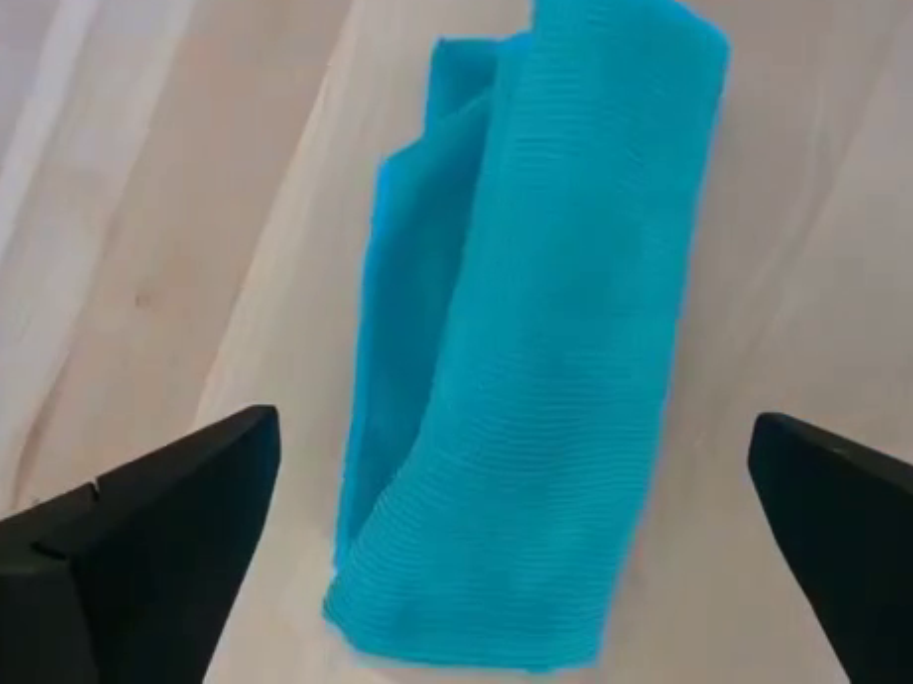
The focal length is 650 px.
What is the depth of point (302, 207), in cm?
18.6
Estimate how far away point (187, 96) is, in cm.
19.2
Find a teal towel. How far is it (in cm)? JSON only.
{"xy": [534, 215], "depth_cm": 13.2}
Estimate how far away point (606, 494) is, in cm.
14.5
